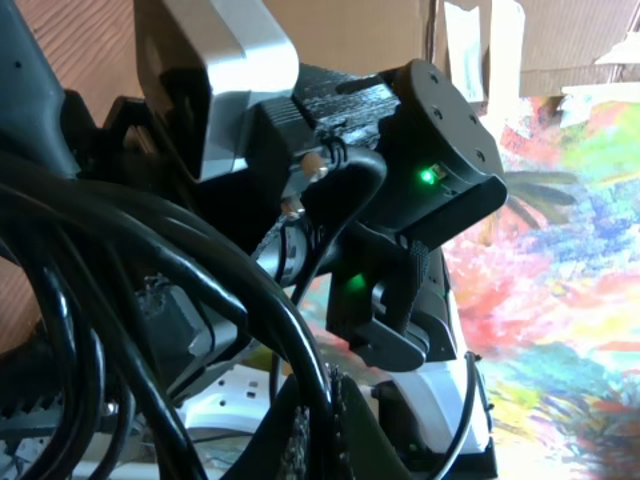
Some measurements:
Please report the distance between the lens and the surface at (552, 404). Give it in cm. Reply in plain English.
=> The range from the camera to the surface at (552, 404) is 179.7cm.
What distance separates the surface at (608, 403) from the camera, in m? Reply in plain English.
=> The range from the camera to the surface at (608, 403) is 1.745m.
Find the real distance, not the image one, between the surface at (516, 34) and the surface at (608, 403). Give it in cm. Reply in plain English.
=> The real-world distance between the surface at (516, 34) and the surface at (608, 403) is approximately 170.1cm.
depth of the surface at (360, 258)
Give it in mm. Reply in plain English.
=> The estimated depth of the surface at (360, 258) from the camera is 220mm.
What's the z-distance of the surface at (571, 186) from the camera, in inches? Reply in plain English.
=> The depth of the surface at (571, 186) is 36.3in.
